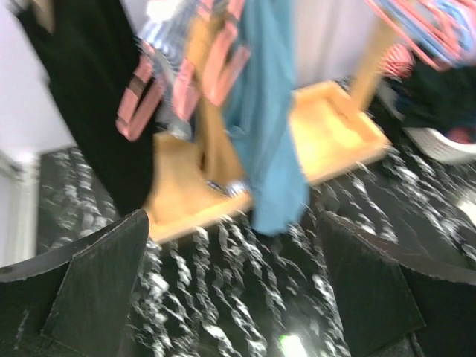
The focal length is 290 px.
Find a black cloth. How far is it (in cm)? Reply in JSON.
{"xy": [443, 96], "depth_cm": 60.2}
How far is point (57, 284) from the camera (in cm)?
7.3
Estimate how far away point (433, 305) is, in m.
0.063
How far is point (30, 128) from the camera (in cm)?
66.0
